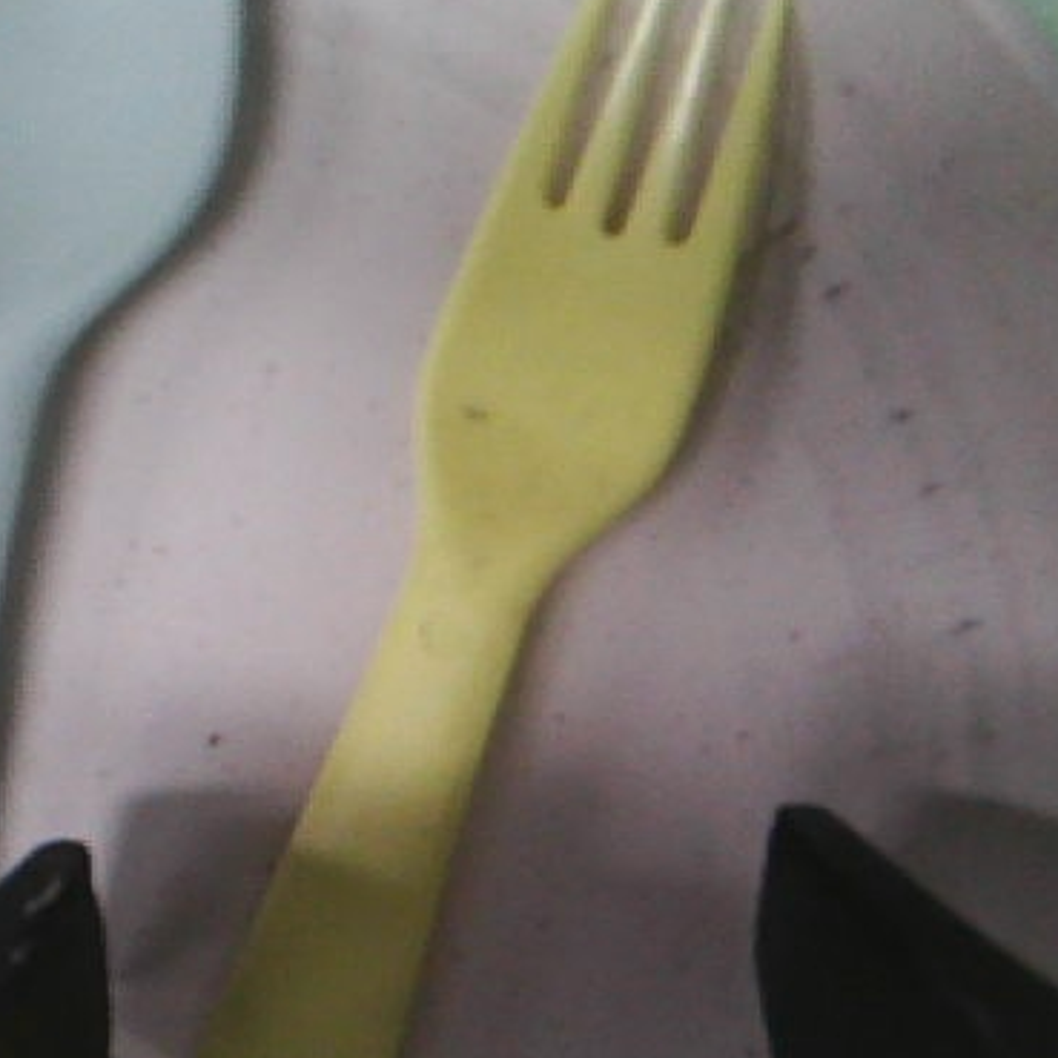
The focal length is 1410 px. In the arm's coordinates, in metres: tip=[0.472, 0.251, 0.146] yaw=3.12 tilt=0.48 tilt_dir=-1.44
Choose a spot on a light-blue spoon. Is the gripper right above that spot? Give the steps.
Light-blue spoon: at (67, 84)
Spot straight below the gripper: (467, 906)
Gap right in the picture ~ -0.036 m
Gap up in the picture ~ 0.078 m
Picture right, in the arm's axes = (cos(yaw), sin(yaw)) = (cos(3.12), sin(3.12)) = (-1.000, 0.022)
Picture up, in the arm's axes = (-sin(yaw), cos(yaw)) = (-0.022, -1.000)
Move = gap right * picture right + gap up * picture up = -0.036 * (-1.000, 0.022) + 0.078 * (-0.022, -1.000) = (0.034, -0.079) m
Goal = tip + move = (0.472, 0.251) + (0.034, -0.079) = (0.506, 0.172) m
Distance to move = sqrt(0.034**2 + (-0.079)**2) = 0.086 m
Lined up (within 0.02 m)? 0.086 >= 0.02, so no
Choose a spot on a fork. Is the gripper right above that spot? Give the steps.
Fork: at (583, 313)
Spot straight below the gripper: (467, 906)
Gap right in the picture ~ 0.012 m
Gap up in the picture ~ 0.054 m
Picture right, in the arm's axes = (cos(yaw), sin(yaw)) = (cos(3.12), sin(3.12)) = (-1.000, 0.022)
Picture up, in the arm's axes = (-sin(yaw), cos(yaw)) = (-0.022, -1.000)
Move = gap right * picture right + gap up * picture up = 0.012 * (-1.000, 0.022) + 0.054 * (-0.022, -1.000) = (-0.013, -0.054) m
Goal = tip + move = (0.472, 0.251) + (-0.013, -0.054) = (0.459, 0.197) m
Distance to move = sqrt((-0.013)**2 + (-0.054)**2) = 0.056 m
Lined up (within 0.02 m)? 0.056 >= 0.02, so no
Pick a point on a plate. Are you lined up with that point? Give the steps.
Plate: at (953, 586)
Spot straight below the gripper: (467, 906)
Gap right in the picture ~ 0.046 m
Gap up in the picture ~ 0.029 m
Picture right, in the arm's axes = (cos(yaw), sin(yaw)) = (cos(3.12), sin(3.12)) = (-1.000, 0.022)
Picture up, in the arm's axes = (-sin(yaw), cos(yaw)) = (-0.022, -1.000)
Move = gap right * picture right + gap up * picture up = 0.046 * (-1.000, 0.022) + 0.029 * (-0.022, -1.000) = (-0.047, -0.028) m
Goal = tip + move = (0.472, 0.251) + (-0.047, -0.028) = (0.425, 0.223) m
Distance to move = sqrt((-0.047)**2 + (-0.028)**2) = 0.055 m
Lined up (within 0.02 m)? 0.055 >= 0.02, so no
